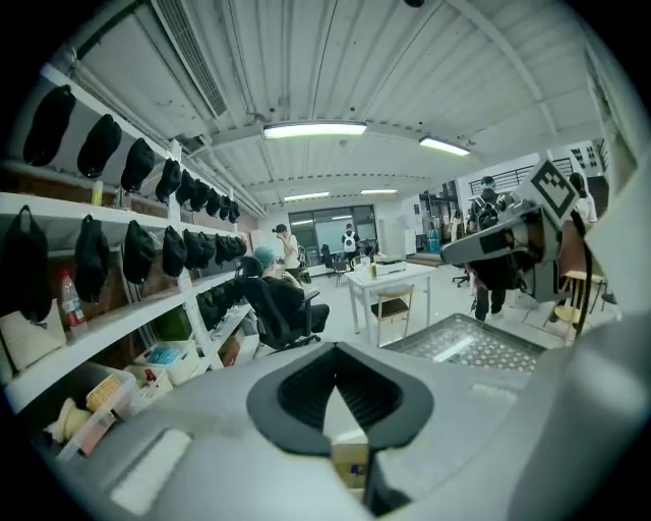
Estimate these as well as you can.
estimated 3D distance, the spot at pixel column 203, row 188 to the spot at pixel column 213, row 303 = 830 mm
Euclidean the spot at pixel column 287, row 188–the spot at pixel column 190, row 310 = 3500 mm
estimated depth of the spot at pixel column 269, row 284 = 1137 mm
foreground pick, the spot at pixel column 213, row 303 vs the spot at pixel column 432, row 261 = the spot at pixel column 213, row 303
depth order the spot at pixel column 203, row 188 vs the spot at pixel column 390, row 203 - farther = the spot at pixel column 390, row 203
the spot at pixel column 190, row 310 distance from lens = 700 mm
